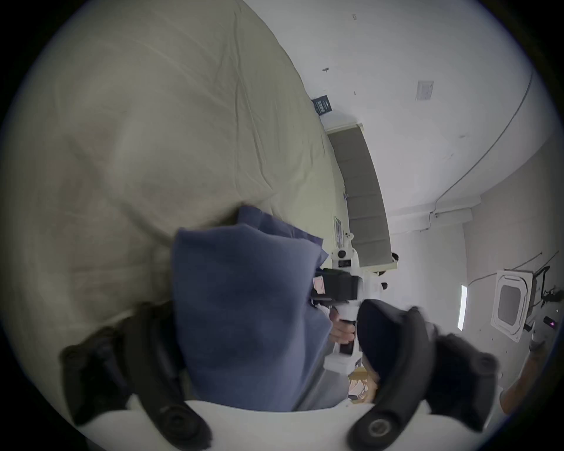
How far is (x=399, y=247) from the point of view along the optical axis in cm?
399.5

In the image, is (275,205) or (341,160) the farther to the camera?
(341,160)

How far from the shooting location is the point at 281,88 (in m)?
0.287

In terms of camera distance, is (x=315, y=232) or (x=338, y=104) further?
(x=338, y=104)

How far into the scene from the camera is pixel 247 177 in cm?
14.6

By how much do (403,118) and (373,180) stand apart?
79.6cm

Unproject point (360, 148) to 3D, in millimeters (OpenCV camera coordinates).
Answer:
(608, -612, 1123)

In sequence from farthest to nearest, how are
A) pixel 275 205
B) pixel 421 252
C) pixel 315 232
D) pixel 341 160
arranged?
pixel 421 252 → pixel 341 160 → pixel 315 232 → pixel 275 205

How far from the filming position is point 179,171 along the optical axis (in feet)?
0.266

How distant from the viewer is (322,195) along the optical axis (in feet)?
1.625

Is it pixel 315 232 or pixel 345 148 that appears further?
pixel 345 148

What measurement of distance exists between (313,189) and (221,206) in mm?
306

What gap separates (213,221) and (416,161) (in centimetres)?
255.1

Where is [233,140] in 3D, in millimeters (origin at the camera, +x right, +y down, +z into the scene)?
(-43, -75, 129)

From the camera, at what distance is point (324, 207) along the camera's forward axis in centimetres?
49.5

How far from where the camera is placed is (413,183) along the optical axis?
228.2cm

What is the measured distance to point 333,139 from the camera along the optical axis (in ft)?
3.984

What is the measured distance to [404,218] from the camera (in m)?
4.046

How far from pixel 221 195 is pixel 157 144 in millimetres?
58

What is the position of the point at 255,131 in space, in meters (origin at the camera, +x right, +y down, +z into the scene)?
(-0.030, -0.106, 0.165)

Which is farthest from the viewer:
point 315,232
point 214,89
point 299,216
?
point 315,232

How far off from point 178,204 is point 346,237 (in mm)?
958

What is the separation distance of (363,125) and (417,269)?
435.0 centimetres
